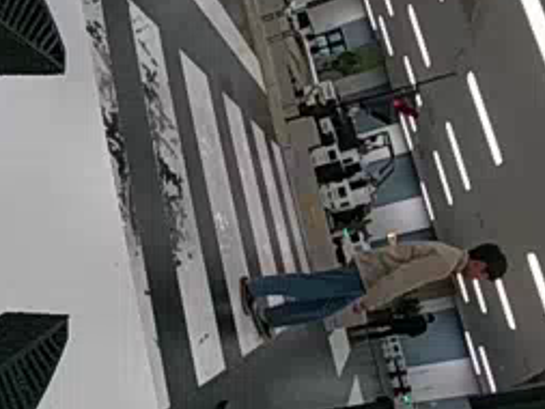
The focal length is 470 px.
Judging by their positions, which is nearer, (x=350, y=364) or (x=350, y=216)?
(x=350, y=364)

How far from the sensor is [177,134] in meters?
2.944

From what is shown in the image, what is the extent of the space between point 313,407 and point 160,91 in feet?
11.079

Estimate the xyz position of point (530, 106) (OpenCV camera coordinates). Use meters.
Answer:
(2.476, -0.948, 4.646)

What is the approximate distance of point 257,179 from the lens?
4.758 meters

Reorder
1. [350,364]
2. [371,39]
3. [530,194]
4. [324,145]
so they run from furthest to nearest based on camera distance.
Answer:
1. [371,39]
2. [324,145]
3. [350,364]
4. [530,194]

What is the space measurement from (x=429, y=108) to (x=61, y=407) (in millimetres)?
10303

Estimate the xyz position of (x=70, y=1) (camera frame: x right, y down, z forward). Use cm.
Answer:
(-27.3, -27.5, 60.3)

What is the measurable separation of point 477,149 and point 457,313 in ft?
27.547

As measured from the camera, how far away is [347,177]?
9757 mm

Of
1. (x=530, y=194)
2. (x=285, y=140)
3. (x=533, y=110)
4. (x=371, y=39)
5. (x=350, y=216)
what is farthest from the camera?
(x=371, y=39)

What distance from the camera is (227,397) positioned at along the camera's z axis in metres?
2.673

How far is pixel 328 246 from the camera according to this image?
799.4 cm

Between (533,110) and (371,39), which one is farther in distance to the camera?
(371,39)

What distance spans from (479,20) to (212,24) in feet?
10.104

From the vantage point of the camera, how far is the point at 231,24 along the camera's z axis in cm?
555.7

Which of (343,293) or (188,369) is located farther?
(343,293)

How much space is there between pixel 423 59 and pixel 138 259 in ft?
27.265

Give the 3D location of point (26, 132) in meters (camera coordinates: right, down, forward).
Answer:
(-0.251, -0.074, 0.458)

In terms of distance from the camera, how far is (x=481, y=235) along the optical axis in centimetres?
837.0

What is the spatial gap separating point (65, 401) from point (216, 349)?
2383 millimetres

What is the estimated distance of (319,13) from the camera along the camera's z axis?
1441.6cm

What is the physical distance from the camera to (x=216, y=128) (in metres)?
3.850
